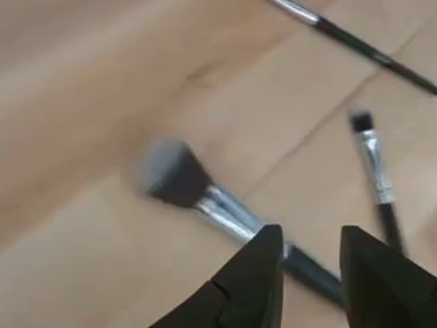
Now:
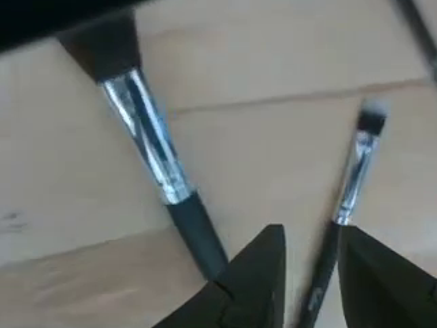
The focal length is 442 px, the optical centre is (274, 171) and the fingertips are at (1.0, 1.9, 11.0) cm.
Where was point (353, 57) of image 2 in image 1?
[325, 87]
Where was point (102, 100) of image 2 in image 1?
[197, 218]
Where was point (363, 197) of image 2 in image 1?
[390, 172]
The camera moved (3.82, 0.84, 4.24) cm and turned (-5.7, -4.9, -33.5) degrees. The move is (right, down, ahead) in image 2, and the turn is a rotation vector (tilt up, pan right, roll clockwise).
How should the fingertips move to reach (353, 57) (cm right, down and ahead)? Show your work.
In image 1: (325, 87)
Lens distortion: small
With the camera's turn undone = (325, 87) rotated by (5.7, 4.9, 33.5) degrees = (415, 96)
Disparity in x = 415 − 353 = 62 px
Pixels from centre = 415 − 274 = 141 px
Depth = (focal length × move right − pixels from centre × move ahead) / disparity = (442 × 3.82 − 141 × 4.24) / 62 = (1688.44 − 597.84) / 62 = 1090.6 / 62 = 17.6 cm
Right of the camera = (x − centre x) × depth / focal length = (353 − 274) × 17.6 / 442 = 3.1 cm
Down from the camera = (y − centre y) × depth / focal length = (57 − 171) × 17.6 / 442 = -4.5 cm
Offset = (right, down, depth) − fingertips = (3.1, -4.5, 17.6) − (1.0, 1.9, 11.0) = (2.1, -6.4, 6.6) cm
Between the fingers? no
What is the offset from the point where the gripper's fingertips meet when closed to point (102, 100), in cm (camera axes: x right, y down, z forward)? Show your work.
In image 1: (197, 218)
Lens distortion: small
With the camera's turn undone = (197, 218) rotated by (5.7, 4.9, 33.5) degrees = (233, 137)
Disparity in x = 233 − 102 = 131 px
Pixels from centre = 233 − 274 = -41 px
Depth = (focal length × move right − pixels from centre × move ahead) / disparity = (442 × 3.82 − (-41) × 4.24) / 131 = (1688.44 − (-173.84)) / 131 = 1862.28 / 131 = 14.2 cm
Right of the camera = (x − centre x) × depth / focal length = (102 − 274) × 14.2 / 442 = -5.5 cm
Down from the camera = (y − centre y) × depth / focal length = (100 − 171) × 14.2 / 442 = -2.3 cm
Offset = (right, down, depth) − fingertips = (-5.5, -2.3, 14.2) − (1.0, 1.9, 11.0) = (-6.5, -4.2, 3.2) cm
Between the fingers? no
